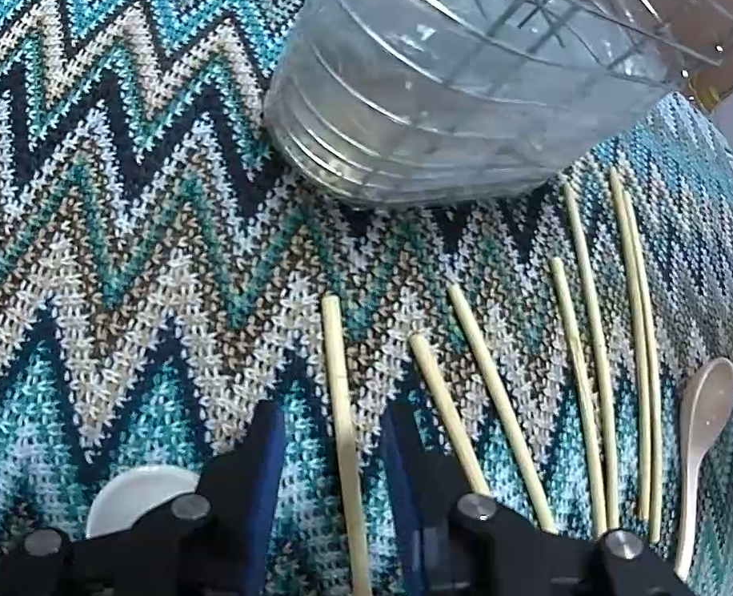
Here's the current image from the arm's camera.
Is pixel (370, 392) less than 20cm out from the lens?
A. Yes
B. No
A
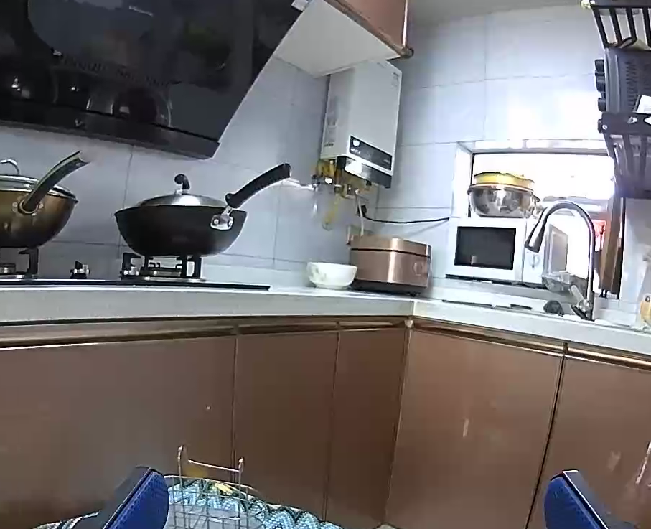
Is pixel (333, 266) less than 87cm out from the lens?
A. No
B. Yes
A
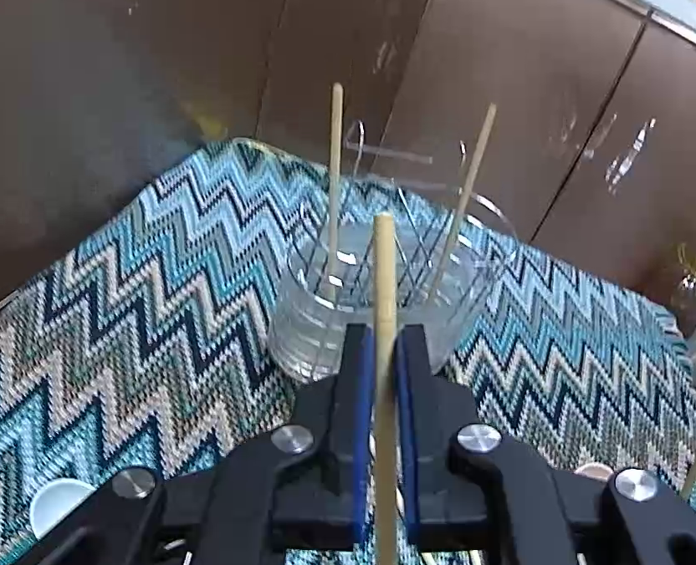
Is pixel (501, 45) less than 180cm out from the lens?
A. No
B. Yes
B
